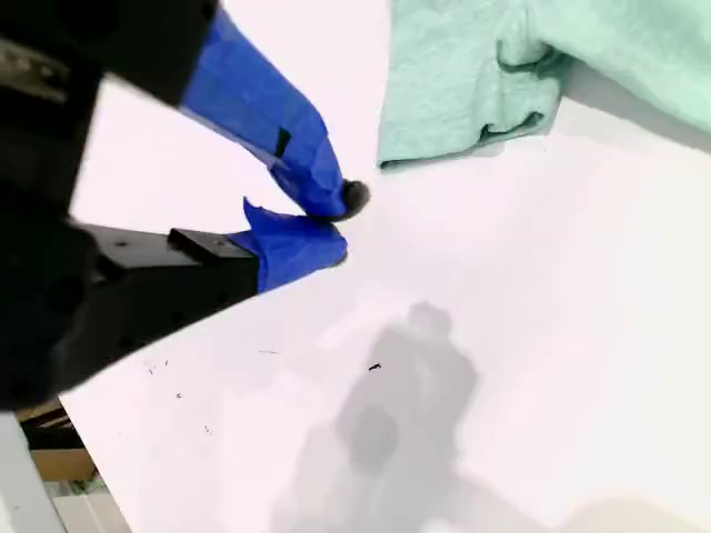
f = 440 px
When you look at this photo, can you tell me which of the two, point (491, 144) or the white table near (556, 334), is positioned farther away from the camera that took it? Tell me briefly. Point (491, 144) is the more distant one.
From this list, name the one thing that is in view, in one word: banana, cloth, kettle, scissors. Cloth
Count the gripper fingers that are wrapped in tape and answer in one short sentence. There are two taped gripper fingers.
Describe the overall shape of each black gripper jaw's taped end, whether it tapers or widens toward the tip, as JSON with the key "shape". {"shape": "tapered"}
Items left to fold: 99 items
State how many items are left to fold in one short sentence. There are 99 items left to fold.
